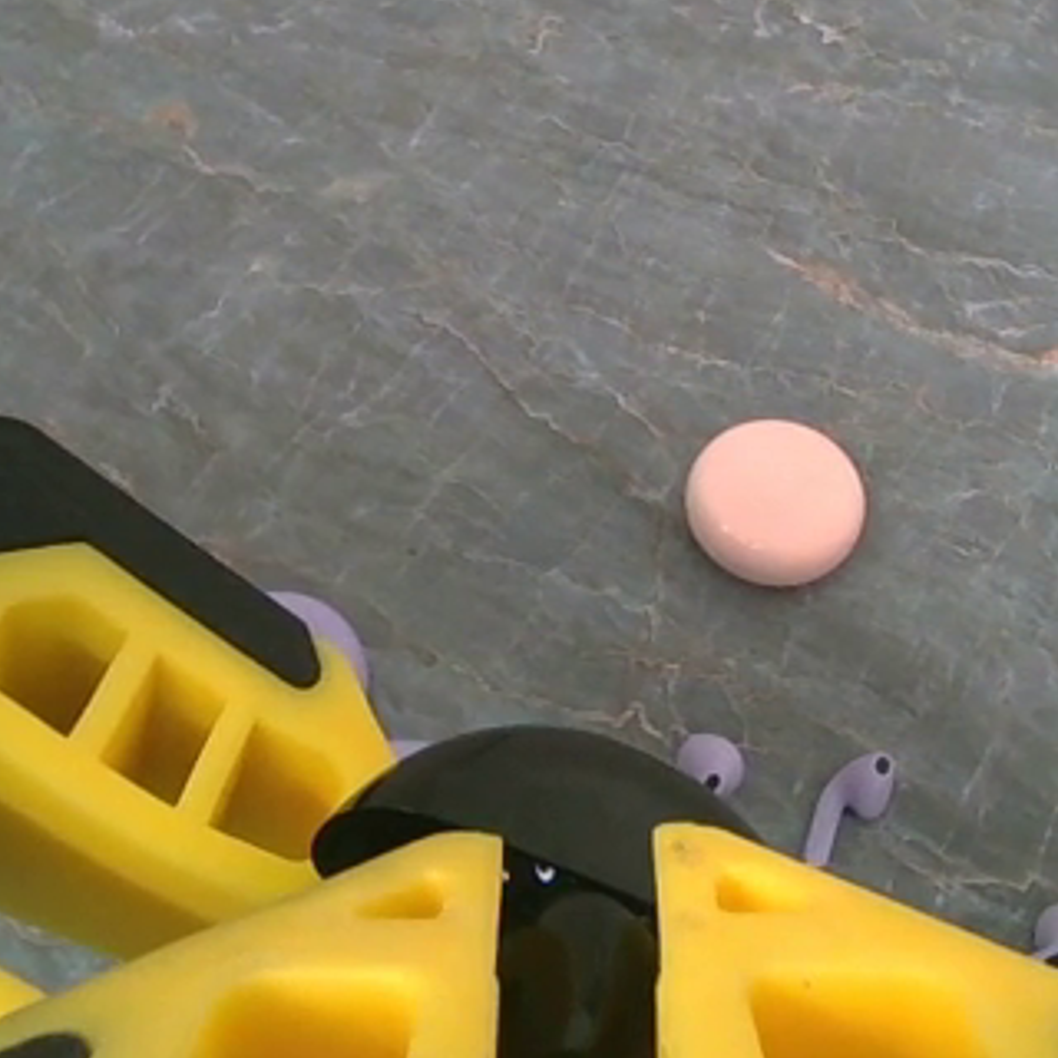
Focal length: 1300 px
Assess: is the pink round disc at pixel x=772, y=490 too wide for a finger spread of 2.2 cm? Return a boolean.
true
In the wrist camera's frame, what's the left/right, up/down and forward/back translation from the pink round disc at pixel x=772, y=490 to the lilac earbud at pixel x=857, y=795? Report lengths in centimeters.
1.6 to the right / 7.3 down / 3.7 back
